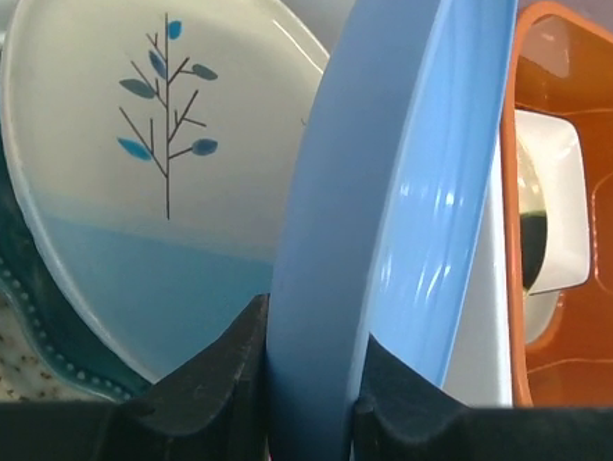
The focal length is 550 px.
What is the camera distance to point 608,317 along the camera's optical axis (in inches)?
22.74

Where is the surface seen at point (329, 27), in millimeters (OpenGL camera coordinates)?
(13, 112, -303)

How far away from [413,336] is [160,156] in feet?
0.413

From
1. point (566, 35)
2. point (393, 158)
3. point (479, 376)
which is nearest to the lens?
point (393, 158)

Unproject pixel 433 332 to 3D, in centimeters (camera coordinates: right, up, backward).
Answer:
(5.5, -4.4, -23.5)

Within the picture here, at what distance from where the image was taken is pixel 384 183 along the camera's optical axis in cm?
8.2

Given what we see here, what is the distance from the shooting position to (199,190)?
0.202 metres

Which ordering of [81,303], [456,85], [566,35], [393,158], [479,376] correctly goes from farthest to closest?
1. [566,35]
2. [479,376]
3. [456,85]
4. [81,303]
5. [393,158]

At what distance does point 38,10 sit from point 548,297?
481mm

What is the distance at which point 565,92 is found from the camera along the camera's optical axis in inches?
19.75

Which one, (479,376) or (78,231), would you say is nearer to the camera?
(78,231)

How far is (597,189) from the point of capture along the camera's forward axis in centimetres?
59.7

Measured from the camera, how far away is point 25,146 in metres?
0.152

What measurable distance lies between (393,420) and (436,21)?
60mm

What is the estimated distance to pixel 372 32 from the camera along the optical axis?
0.313ft

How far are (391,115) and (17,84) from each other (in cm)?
12.2

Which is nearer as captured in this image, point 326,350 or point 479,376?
point 326,350

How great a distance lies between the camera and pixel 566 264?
0.465m

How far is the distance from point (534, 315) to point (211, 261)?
398 millimetres

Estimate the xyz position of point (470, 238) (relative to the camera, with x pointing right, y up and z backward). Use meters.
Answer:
(0.076, -0.004, -0.252)

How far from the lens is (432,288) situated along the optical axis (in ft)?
0.790

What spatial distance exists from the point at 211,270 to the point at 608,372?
1.496ft

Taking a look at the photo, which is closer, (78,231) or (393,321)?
(78,231)
